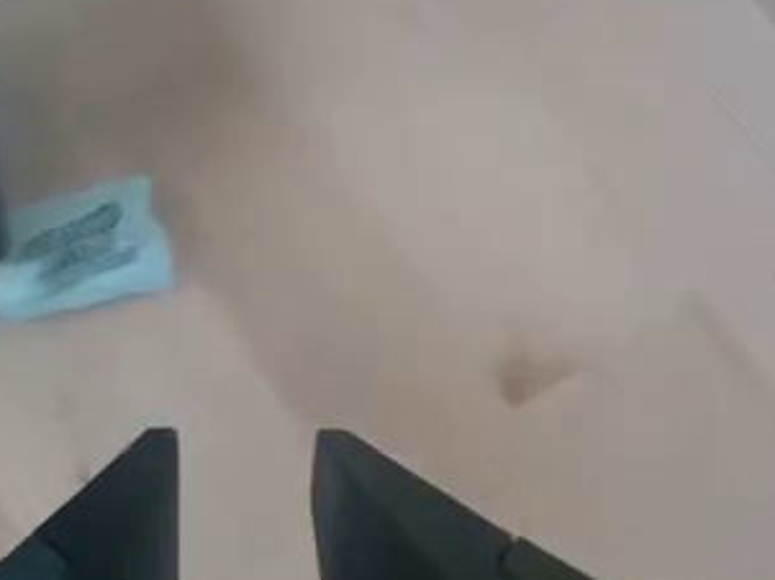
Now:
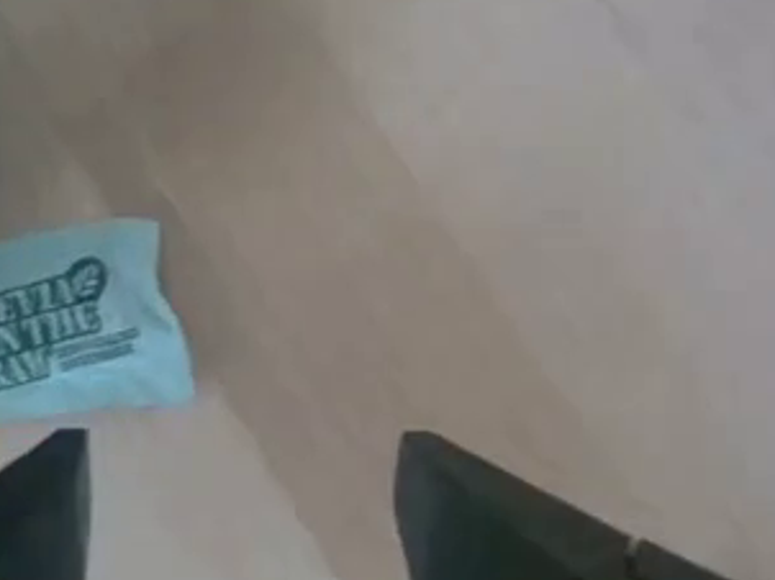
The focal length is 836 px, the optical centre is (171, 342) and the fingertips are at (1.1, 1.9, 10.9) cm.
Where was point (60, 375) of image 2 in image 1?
[89, 280]
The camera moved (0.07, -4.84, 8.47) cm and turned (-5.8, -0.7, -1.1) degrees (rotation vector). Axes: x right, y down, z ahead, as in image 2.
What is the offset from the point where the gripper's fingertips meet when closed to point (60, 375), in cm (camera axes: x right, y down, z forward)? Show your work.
Same point in image 1: (89, 280)
Lens distortion: small
Corrected for the turn = (89, 280) rotated by (5.8, 0.7, 1.1) degrees = (100, 193)
Parallax in y = 193 - 375 = -182 px
Pixels from centre = 193 - 342 = -149 px
Depth = (focal length * move down - pixels from centre * move ahead) / parallax = (836 * (-4.84) - (-149) * 8.47) / (-182) = (-4046.24 - (-1262.03)) / (-182) = -2784.21 / (-182) = 15.3 cm
Right of the camera = (x - centre x) * depth / focal length = (60 - 171) * 15.3 / 836 = -2.0 cm
Down from the camera = (y - centre y) * depth / focal length = (375 - 342) * 15.3 / 836 = 0.6 cm
Offset = (right, down, depth) - fingertips = (-2.0, 0.6, 15.3) - (1.1, 1.9, 10.9) = (-3.1, -1.3, 4.4) cm
Is that point where the fingertips would close? no
